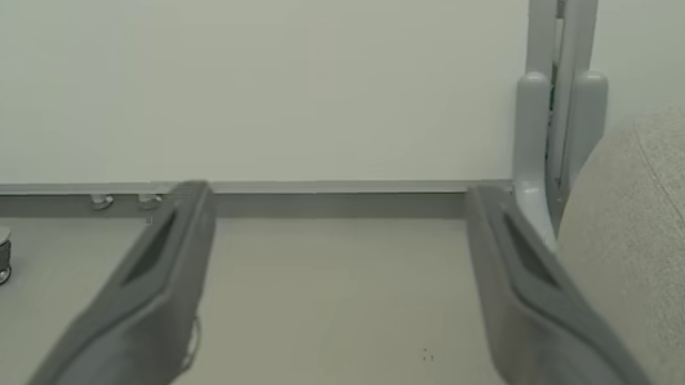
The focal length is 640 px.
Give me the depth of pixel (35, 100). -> 89.2 cm
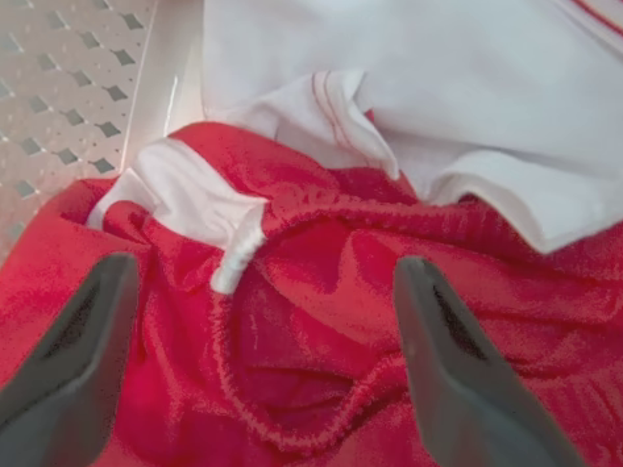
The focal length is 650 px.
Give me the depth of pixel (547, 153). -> 15.6 cm
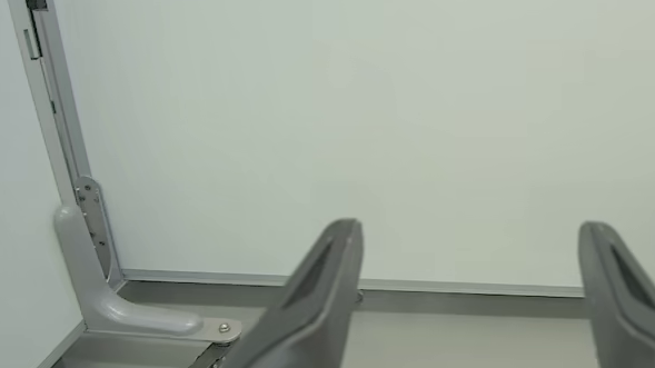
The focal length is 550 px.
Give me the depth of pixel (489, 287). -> 84.1 cm
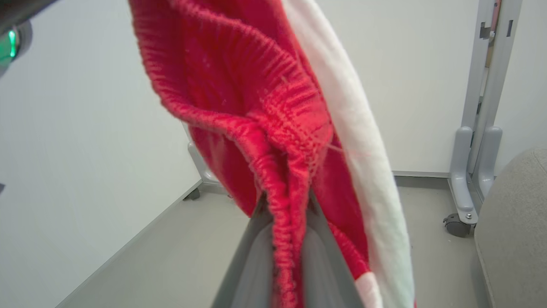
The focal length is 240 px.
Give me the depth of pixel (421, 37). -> 58.5 cm
